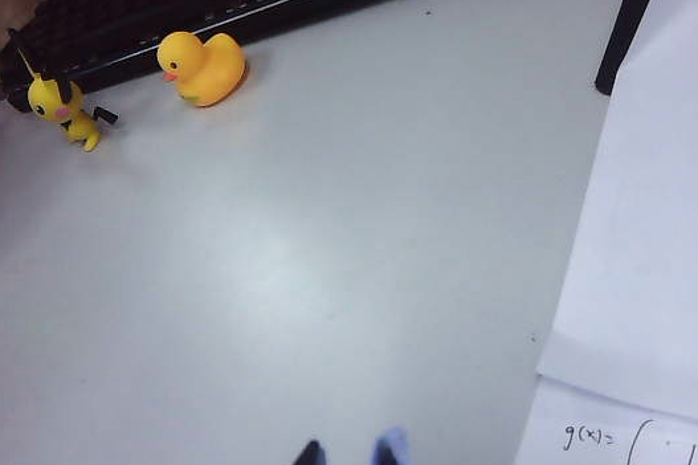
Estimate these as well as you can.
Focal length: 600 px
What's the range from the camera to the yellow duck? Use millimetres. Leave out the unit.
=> 362
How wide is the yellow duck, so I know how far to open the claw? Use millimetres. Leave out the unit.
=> 45
